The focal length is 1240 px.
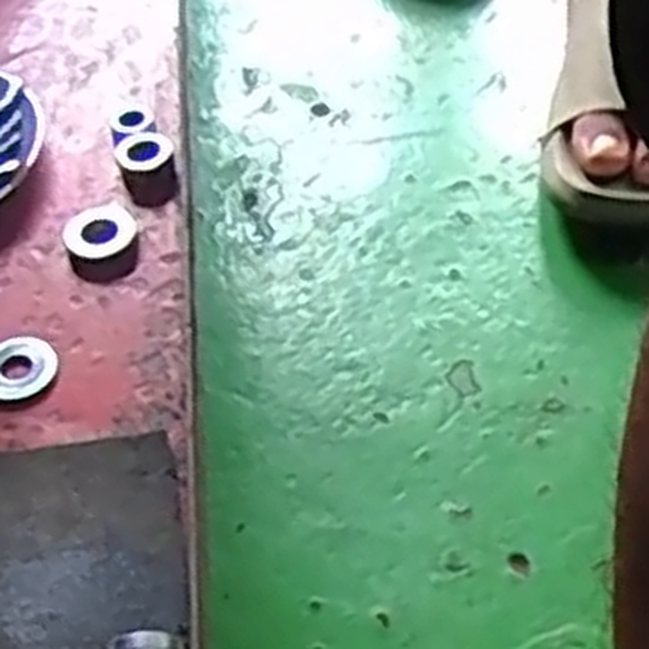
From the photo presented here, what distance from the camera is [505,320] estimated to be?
63.7cm

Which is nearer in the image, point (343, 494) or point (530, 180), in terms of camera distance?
point (343, 494)

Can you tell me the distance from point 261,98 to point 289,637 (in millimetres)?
375

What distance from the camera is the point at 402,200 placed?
0.703 meters

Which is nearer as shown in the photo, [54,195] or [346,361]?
[54,195]

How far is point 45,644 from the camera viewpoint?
0.355 metres

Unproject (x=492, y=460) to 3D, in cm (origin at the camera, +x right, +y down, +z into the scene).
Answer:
(7.8, 6.3, 57.9)

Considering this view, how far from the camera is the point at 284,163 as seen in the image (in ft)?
2.407

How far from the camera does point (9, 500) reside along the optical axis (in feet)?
1.302

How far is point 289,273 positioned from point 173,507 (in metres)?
0.288

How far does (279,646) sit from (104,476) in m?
0.154

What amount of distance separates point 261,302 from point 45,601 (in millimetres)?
308

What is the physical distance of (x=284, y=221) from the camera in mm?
698

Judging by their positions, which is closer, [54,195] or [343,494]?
[54,195]

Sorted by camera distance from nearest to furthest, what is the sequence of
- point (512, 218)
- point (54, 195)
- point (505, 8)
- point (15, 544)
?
1. point (15, 544)
2. point (54, 195)
3. point (512, 218)
4. point (505, 8)

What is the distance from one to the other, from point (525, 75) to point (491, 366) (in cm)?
23.3

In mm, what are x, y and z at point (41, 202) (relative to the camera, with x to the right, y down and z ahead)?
(-114, -49, 496)

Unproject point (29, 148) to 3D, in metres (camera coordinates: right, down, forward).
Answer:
(-0.122, -0.072, 0.507)

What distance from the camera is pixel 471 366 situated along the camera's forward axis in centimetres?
61.7

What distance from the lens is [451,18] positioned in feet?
2.658

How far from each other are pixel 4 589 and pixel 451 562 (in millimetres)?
233

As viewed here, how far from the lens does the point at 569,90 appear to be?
67.4 cm

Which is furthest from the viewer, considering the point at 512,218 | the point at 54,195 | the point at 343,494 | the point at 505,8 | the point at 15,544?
the point at 505,8
